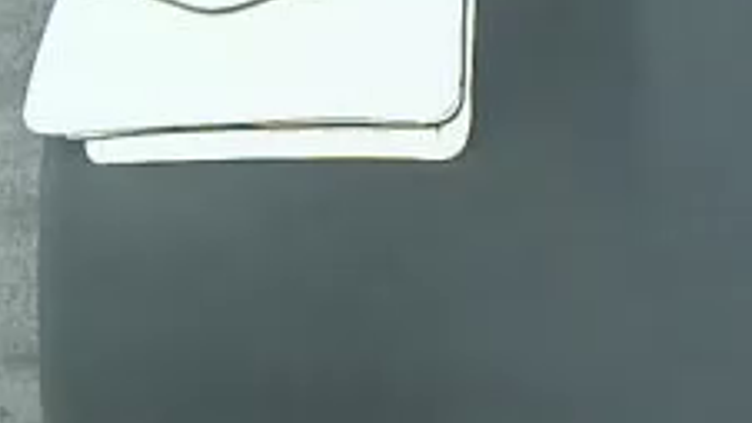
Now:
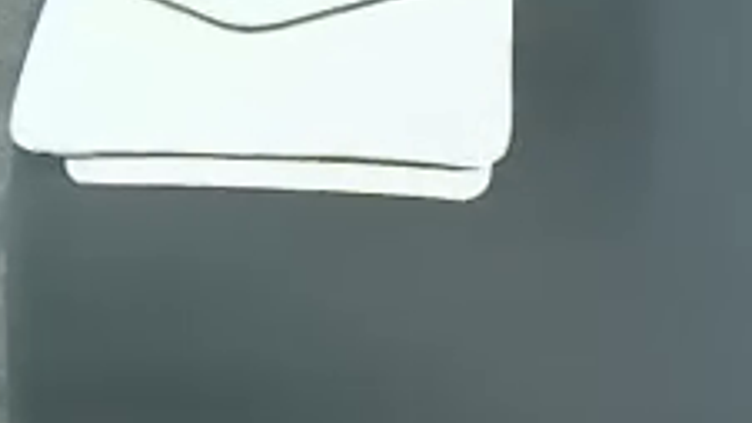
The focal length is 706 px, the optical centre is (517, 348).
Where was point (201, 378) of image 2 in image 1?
[206, 338]
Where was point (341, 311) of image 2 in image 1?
[332, 273]
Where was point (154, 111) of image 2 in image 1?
[143, 92]
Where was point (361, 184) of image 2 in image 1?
[348, 152]
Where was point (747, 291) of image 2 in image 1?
[748, 247]
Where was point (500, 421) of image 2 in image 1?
[486, 380]
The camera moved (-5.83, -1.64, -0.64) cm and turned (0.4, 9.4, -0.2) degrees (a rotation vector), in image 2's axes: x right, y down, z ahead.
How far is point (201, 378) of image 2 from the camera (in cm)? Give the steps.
Match in image 1: (206, 338)
Lens distortion: too large to triangulate
Depth by eye ~ 29.7 cm
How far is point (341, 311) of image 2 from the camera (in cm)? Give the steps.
Match in image 1: (332, 273)
Lens distortion: small
With the camera's turn undone = (332, 273) rotated by (-0.4, -9.4, 0.2) degrees = (202, 273)
Parallax in x = 202 - 341 = -139 px
Pixels from centre = 202 - 517 = -315 px
Depth = (focal length * move right - pixels from centre * move ahead) / parallax = (706 * (-5.83) - (-315) * (-0.64)) / (-139) = (-4115.98 - 201.6) / (-139) = -4317.58 / (-139) = 31.1 cm
